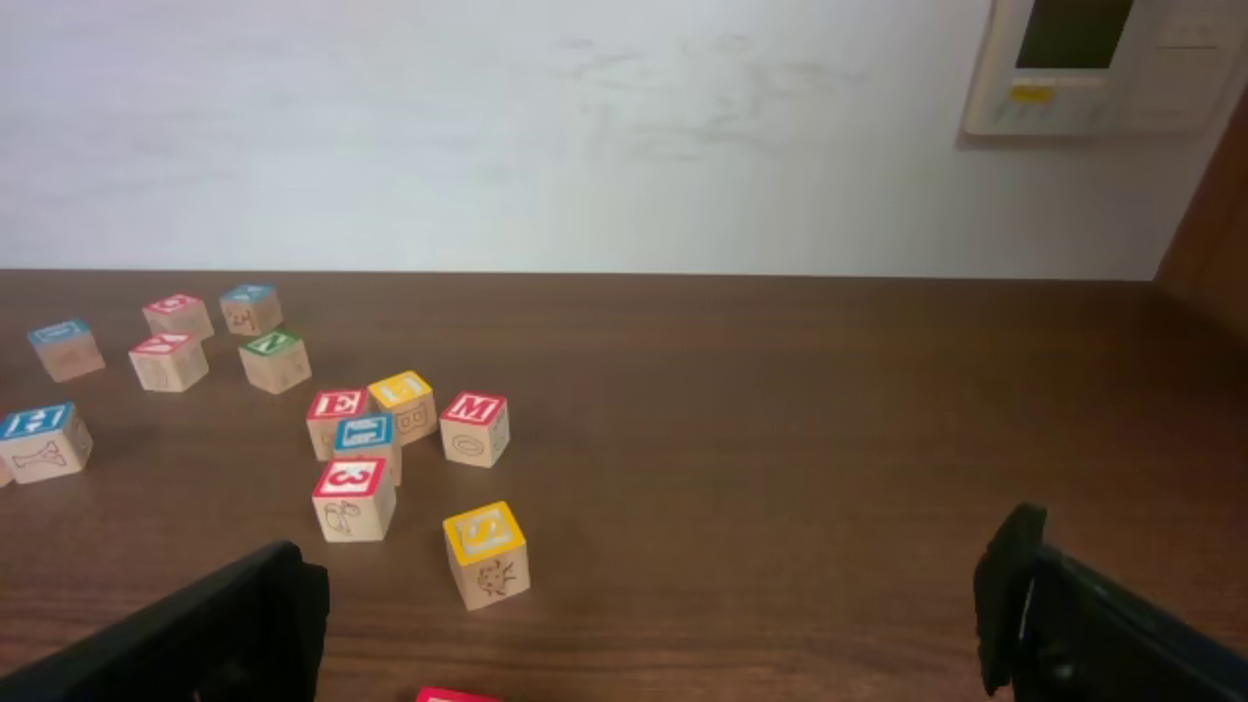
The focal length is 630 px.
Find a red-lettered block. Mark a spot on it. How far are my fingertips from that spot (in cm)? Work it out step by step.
Where the fingertips would meet: at (617, 581), depth ~ 9.5 cm
Red-lettered block: at (353, 498), depth ~ 31.0 cm
Forward = object depth - fingertip depth = 31.0 - 9.5 = 21.5 cm
Right of the fingertips ~ -13.0 cm
Down from the fingertips ~ 3.9 cm
Total distance = sqrt(forward**2 + right**2 + down**2) = sqrt(21.5**2 + (-13.0)**2 + 3.9**2) = 25.4 cm
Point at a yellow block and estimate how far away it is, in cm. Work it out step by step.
Location: (482, 529)
Edge pixels: (453, 543), (515, 522)
Size in the image = sqrt((515 - 453)**2 + (543 - 522)**2) = 65 px
True size ~ 2.9 cm
Distance = focal length * true size / size in the image = 630 * 2.9 / 65 = 28.1 cm
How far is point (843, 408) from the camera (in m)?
0.43
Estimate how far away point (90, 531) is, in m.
0.33
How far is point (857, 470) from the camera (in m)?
0.38
